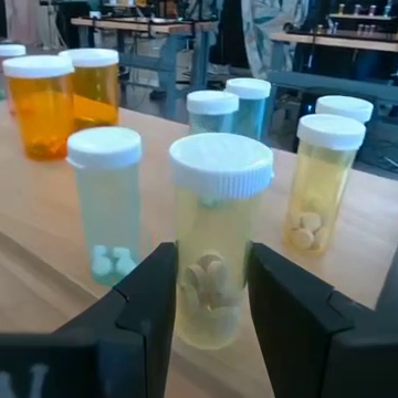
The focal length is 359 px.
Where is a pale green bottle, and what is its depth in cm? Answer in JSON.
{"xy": [105, 205], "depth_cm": 13.6}
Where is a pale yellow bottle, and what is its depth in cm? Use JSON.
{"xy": [213, 249], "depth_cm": 10.1}
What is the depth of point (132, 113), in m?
0.363
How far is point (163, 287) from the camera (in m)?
0.074
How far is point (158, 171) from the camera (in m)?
0.242
